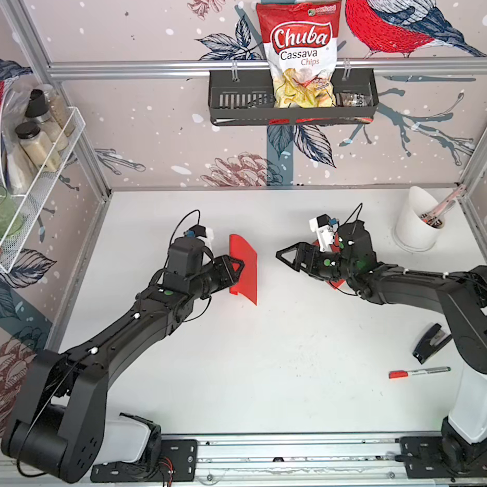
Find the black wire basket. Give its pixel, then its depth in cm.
(236, 97), 95.6 cm
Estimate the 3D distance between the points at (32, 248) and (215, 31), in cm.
69.2
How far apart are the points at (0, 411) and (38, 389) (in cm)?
51.7
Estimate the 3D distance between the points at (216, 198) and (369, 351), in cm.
67.8
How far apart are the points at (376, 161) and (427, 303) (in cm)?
70.2
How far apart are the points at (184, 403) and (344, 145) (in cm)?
84.4
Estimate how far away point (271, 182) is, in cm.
127.8
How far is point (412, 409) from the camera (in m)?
0.81
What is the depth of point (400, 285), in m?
0.66
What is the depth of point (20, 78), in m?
0.88
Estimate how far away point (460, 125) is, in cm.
116.1
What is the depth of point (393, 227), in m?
1.10
